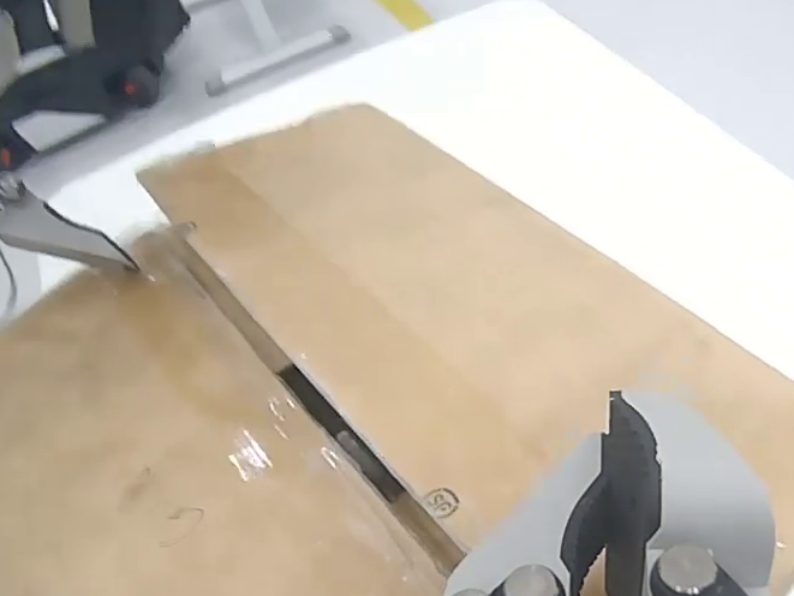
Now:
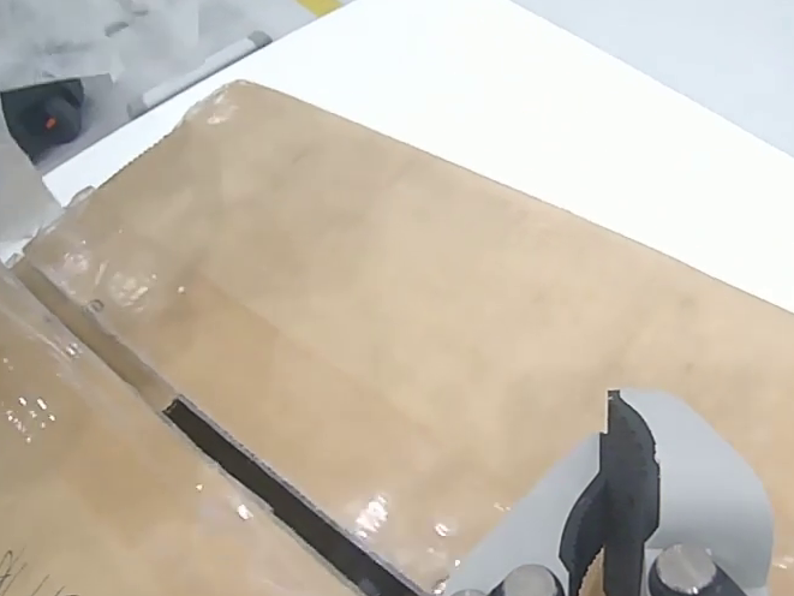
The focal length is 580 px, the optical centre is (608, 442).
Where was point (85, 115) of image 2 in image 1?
[164, 85]
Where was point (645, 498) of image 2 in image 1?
on the gripper
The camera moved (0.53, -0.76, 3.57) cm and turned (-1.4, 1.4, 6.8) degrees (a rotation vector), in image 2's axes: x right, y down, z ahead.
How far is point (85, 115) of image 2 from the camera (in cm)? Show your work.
Same point in image 1: (164, 85)
Lens distortion: too large to triangulate
Depth by eye ≈ 167.1 cm
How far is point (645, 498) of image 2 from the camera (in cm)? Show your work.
Same point in image 1: it moves with the camera, so can't triangulate
Depth by eye ≈ 10.2 cm
